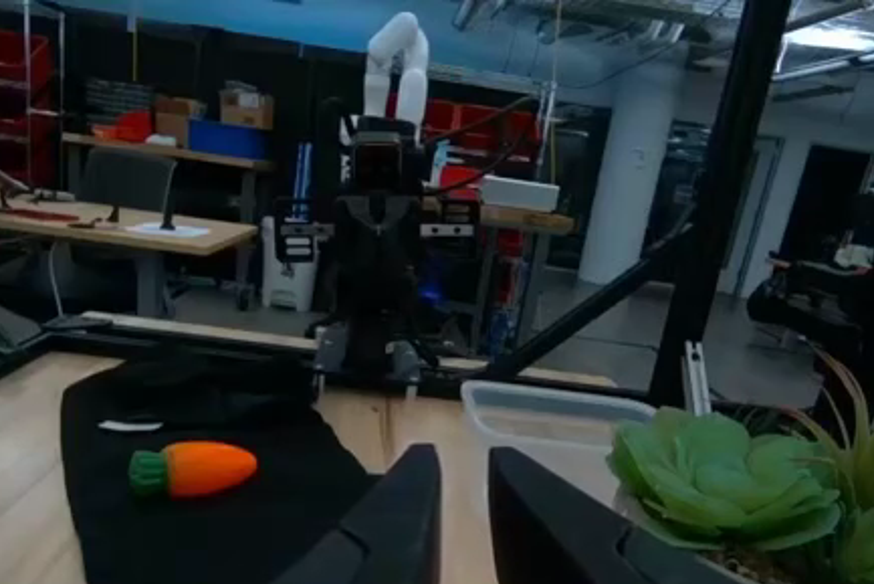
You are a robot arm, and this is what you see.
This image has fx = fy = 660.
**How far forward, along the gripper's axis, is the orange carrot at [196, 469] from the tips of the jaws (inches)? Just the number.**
12.8

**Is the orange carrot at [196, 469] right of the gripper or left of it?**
left

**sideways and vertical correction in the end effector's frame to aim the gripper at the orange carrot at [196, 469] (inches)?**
6.5 to the left, then 6.9 down

